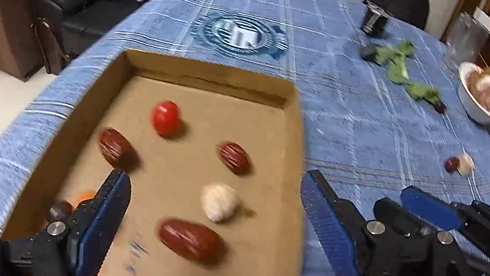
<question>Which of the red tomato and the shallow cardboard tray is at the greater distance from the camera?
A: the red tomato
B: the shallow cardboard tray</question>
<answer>B</answer>
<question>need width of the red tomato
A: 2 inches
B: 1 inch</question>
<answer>B</answer>
